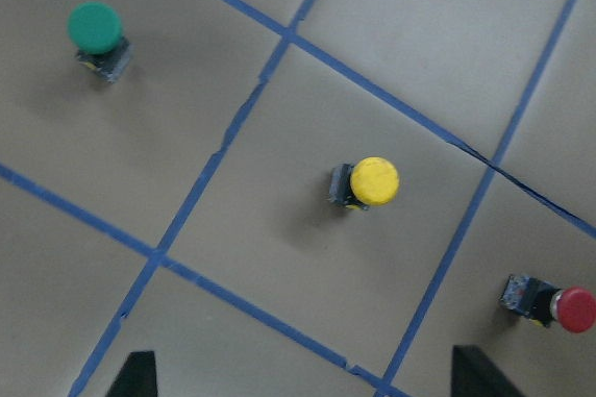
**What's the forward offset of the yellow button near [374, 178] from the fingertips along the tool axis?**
8.6 in

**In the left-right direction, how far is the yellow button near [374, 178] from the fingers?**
2.8 in right

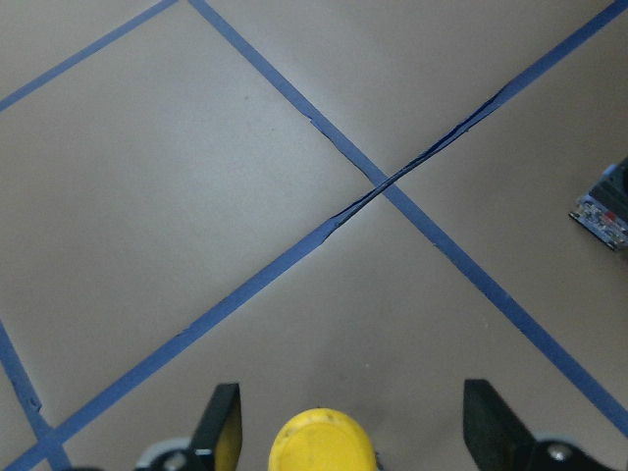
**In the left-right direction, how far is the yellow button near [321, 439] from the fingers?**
0.4 in left

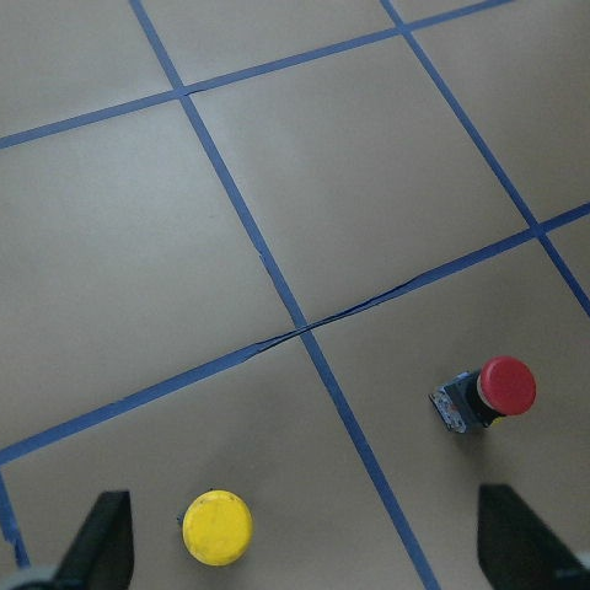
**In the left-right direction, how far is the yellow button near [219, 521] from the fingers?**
1.3 in left

